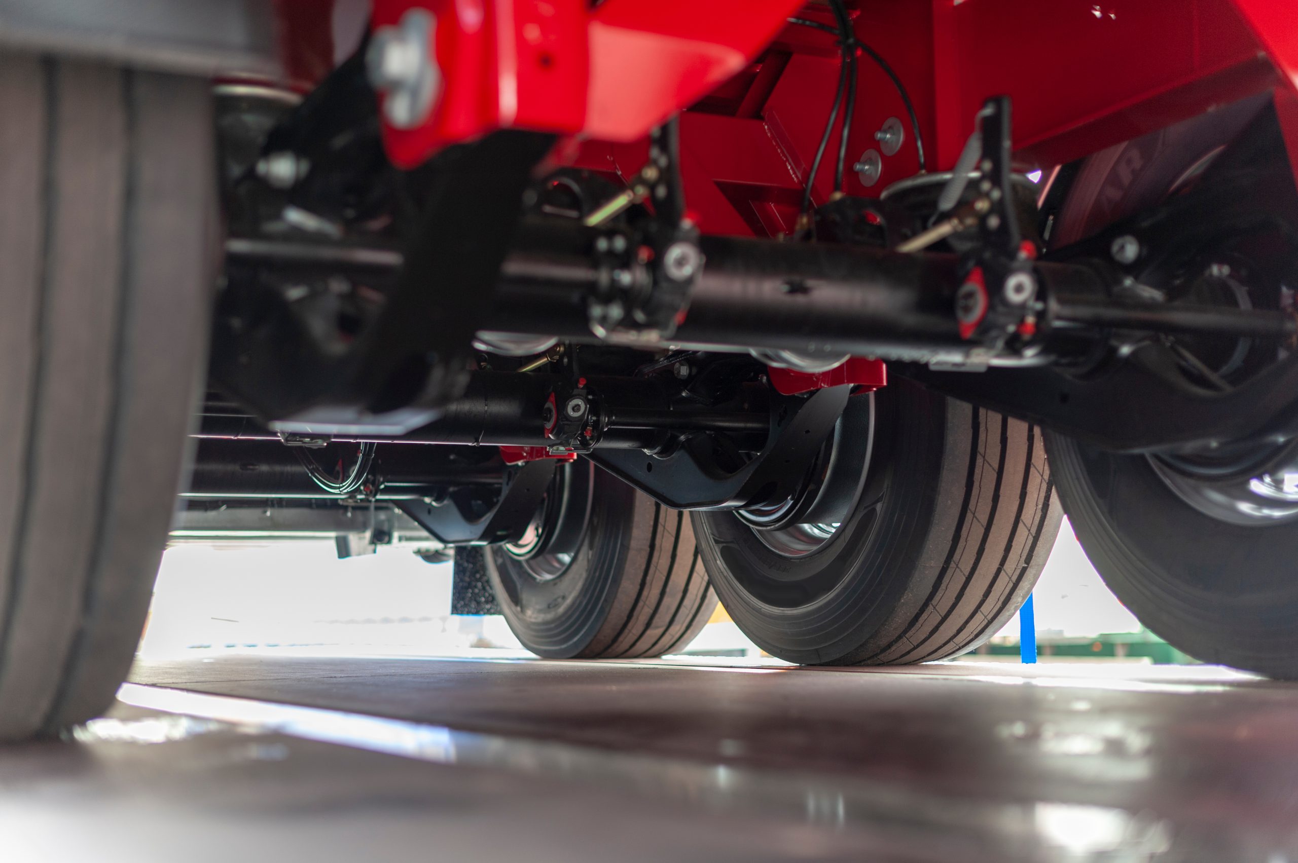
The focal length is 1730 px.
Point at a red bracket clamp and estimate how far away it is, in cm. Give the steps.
Location: (831, 378)
Edge pixels: (771, 382), (887, 371)
Apparent span = √((887 - 771)² + (382 - 371)²) = 117 px
Actual span ≈ 30.0 cm
Distance = focal length · actual span / apparent span = 1730 · 30.0 / 117 = 443.6 cm
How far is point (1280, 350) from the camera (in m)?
3.867
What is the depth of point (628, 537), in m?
6.304
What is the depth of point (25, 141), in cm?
298.6
